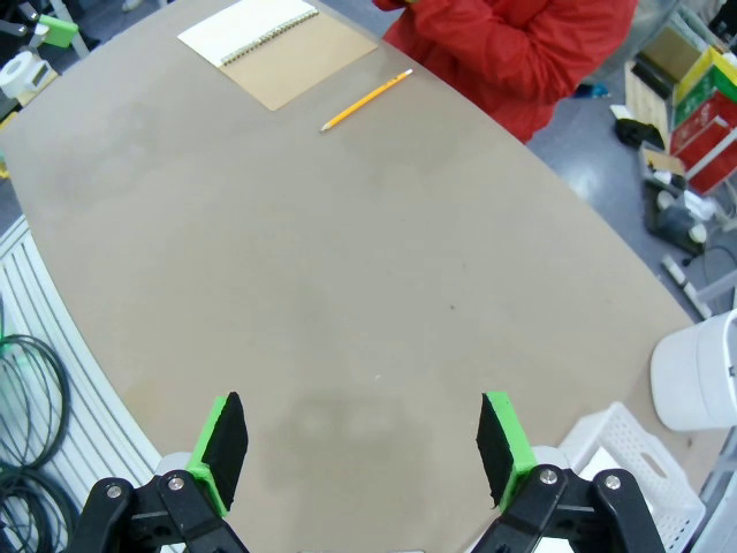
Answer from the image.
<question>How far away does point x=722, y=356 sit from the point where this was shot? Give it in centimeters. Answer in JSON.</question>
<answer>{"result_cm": 31.7}</answer>
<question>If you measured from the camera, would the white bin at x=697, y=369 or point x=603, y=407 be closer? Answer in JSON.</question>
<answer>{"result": "white bin at x=697, y=369"}</answer>
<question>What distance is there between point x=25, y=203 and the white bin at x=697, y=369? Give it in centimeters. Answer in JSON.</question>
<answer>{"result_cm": 90.3}</answer>
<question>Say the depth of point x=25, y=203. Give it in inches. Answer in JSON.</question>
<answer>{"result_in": 18.1}</answer>
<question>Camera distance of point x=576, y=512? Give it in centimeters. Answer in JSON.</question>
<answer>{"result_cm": 8.2}</answer>
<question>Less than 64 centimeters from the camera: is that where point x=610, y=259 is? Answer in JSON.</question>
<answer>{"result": true}</answer>
